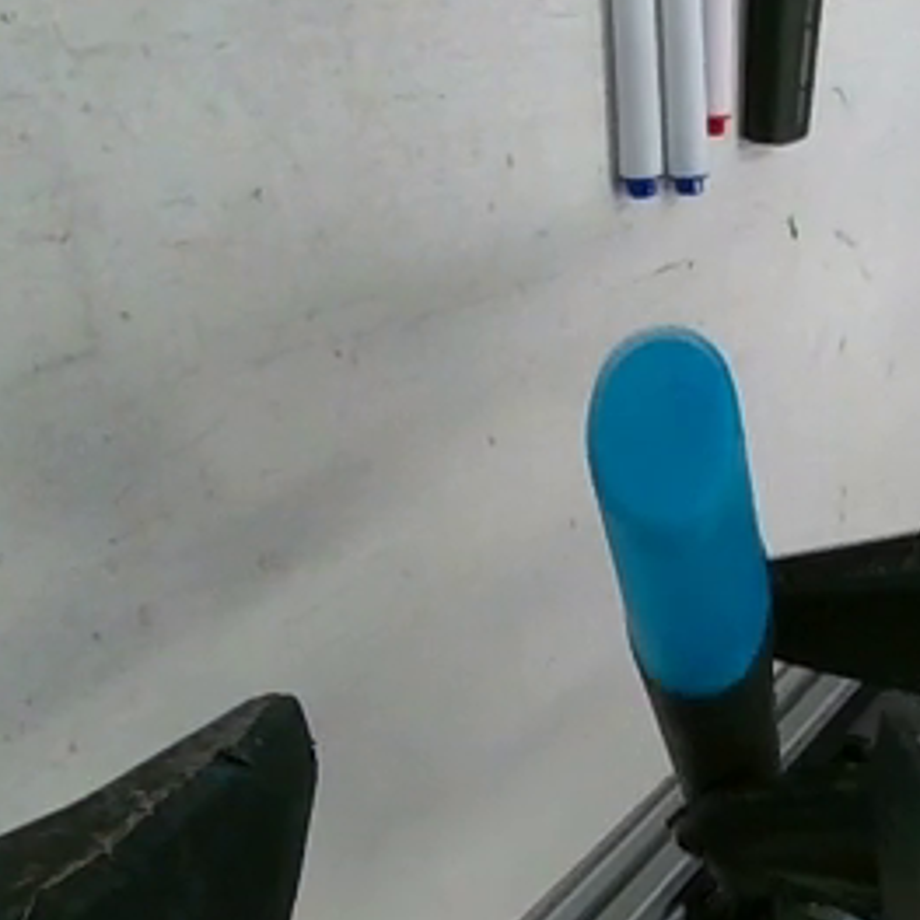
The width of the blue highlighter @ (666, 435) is 1.6 centimeters.
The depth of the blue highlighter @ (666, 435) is 13.5 centimeters.
